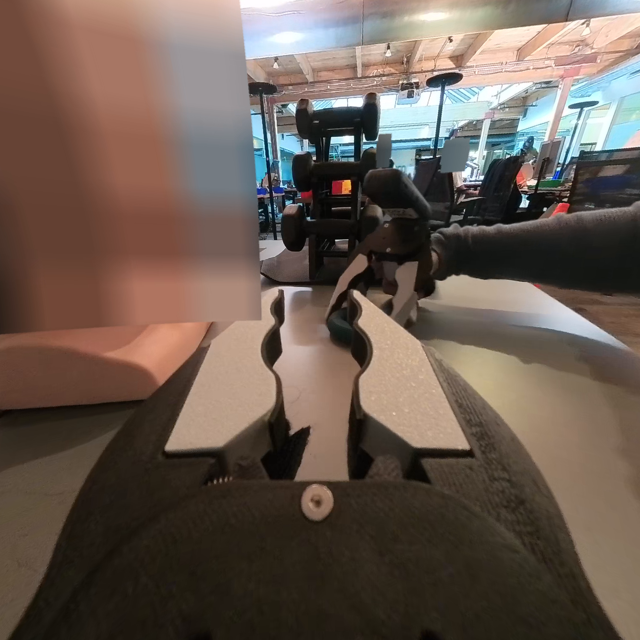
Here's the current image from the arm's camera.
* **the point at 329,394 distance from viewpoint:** 0.238 m
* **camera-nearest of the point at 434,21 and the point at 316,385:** the point at 316,385
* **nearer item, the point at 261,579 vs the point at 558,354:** the point at 261,579
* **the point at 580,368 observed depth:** 0.254 m
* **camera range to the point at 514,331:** 0.318 m
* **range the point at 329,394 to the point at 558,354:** 0.240 m
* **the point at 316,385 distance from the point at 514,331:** 0.248 m
